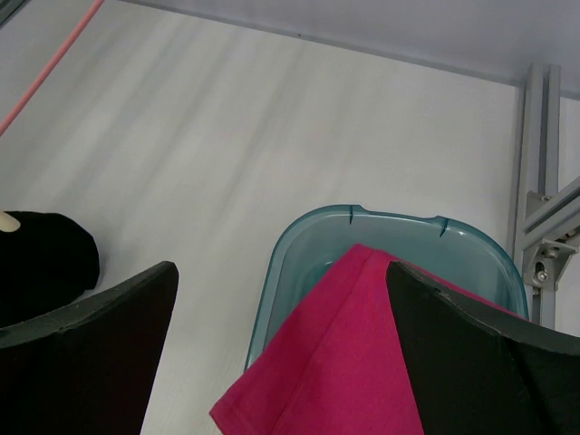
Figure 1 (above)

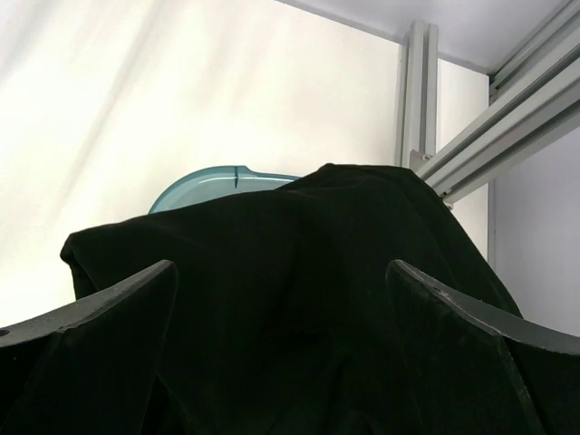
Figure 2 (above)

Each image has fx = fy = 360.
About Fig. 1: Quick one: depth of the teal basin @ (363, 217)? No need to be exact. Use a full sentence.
The teal basin @ (363, 217) has a depth from the camera of 15 inches.
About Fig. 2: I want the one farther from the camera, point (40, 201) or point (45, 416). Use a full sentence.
When point (40, 201) and point (45, 416) are compared by camera distance, the farther is point (40, 201).
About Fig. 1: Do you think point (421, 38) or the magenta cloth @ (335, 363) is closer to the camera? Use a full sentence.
When point (421, 38) and the magenta cloth @ (335, 363) are compared by distance to the camera, the closer is the magenta cloth @ (335, 363).
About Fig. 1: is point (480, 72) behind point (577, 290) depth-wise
yes
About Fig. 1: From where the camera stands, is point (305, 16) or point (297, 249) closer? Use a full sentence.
Of point (305, 16) and point (297, 249), the camera is closer to point (297, 249).
